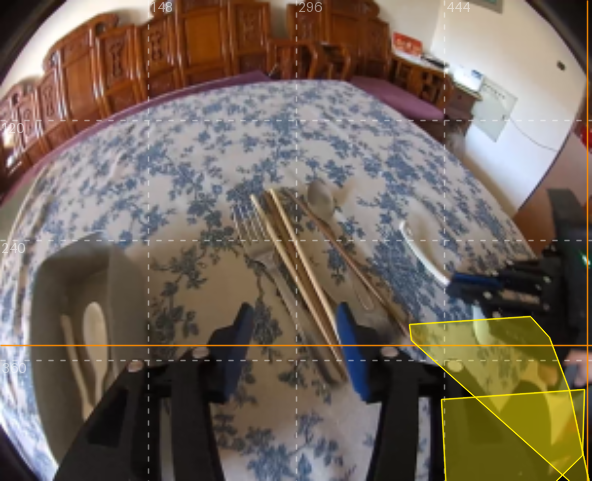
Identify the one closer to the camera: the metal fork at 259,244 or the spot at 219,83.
In this photo, of the metal fork at 259,244 and the spot at 219,83, the one closer to the camera is the metal fork at 259,244.
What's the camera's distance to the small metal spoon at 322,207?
The distance between the lens and the small metal spoon at 322,207 is 23.6 cm.
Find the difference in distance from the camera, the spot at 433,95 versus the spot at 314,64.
With the spot at 314,64 set to zero depth, the spot at 433,95 sits at 32.5 cm.
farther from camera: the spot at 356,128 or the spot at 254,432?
For the spot at 356,128 versus the spot at 254,432, the deeper object is the spot at 356,128.
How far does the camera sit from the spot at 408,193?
Along the camera's viewing axis, the spot at 408,193 is 26.9 cm out.
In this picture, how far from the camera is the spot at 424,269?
The camera sees the spot at 424,269 at a depth of 20.7 cm.
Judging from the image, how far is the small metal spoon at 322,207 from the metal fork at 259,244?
distance from the small metal spoon at 322,207 to the metal fork at 259,244 is roughly 7.8 cm
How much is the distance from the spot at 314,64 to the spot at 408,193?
The vector from the spot at 314,64 to the spot at 408,193 has a length of 62.0 cm.
